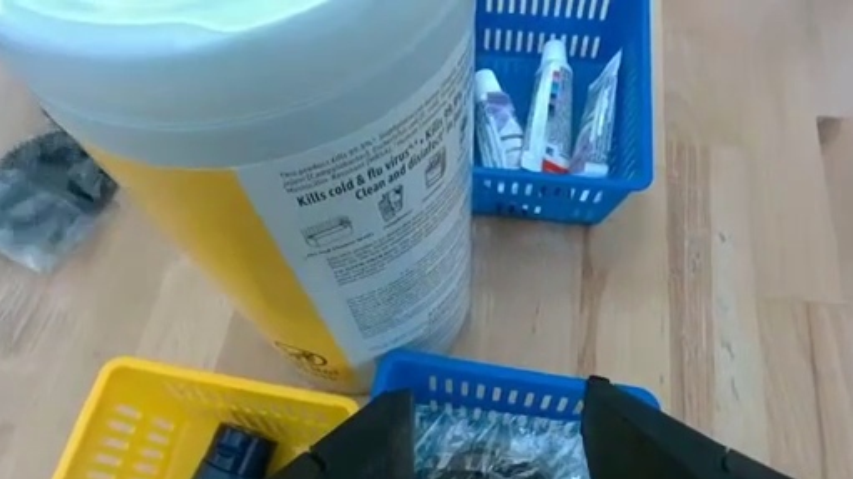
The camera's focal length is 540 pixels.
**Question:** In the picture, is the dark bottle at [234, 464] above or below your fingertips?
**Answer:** below

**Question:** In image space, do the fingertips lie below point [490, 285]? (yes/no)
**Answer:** yes

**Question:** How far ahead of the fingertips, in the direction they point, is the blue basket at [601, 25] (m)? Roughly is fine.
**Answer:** 0.27

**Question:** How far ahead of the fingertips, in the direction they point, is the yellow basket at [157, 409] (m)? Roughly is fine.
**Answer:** 0.12

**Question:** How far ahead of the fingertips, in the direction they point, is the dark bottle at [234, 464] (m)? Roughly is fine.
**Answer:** 0.10

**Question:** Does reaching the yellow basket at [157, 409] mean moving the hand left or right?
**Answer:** left

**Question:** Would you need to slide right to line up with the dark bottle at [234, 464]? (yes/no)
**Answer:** no

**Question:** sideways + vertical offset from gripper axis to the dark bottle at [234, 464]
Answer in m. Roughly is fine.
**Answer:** left: 0.10 and down: 0.09

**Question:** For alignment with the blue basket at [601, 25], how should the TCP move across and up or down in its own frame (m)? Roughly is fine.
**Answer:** right: 0.09 and up: 0.11

